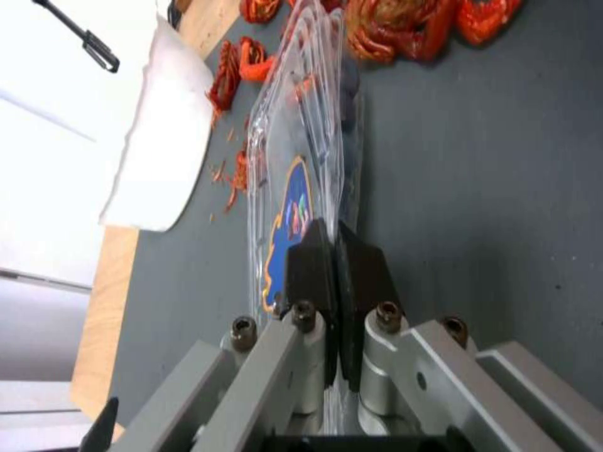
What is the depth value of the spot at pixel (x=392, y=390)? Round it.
Around 4 inches.

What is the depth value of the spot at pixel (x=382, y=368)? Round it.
Around 4 inches.

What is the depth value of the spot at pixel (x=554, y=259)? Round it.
Around 4 inches.

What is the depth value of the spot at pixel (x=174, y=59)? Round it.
Around 13 inches.

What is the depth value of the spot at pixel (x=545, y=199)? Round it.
Around 5 inches.

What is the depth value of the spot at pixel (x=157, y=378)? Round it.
Around 14 inches.

